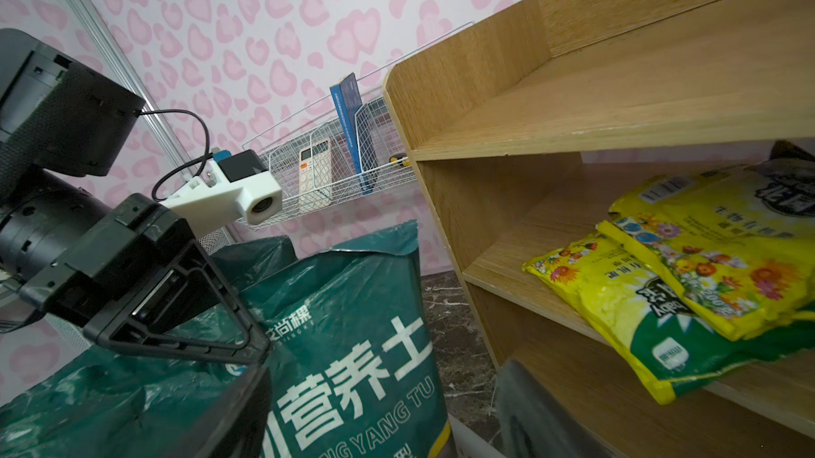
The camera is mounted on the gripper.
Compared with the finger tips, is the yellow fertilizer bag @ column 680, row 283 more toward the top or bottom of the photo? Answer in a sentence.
The yellow fertilizer bag @ column 680, row 283 is closer to the top edge than the finger tips.
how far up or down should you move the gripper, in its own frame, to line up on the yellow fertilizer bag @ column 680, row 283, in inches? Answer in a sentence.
Go 1.4 in down.
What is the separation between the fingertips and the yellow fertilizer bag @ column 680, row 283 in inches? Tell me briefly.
Around 8.3 in, I'd say.
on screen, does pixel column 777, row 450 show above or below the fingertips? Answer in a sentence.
Pixel column 777, row 450 appears below the fingertips in the image.
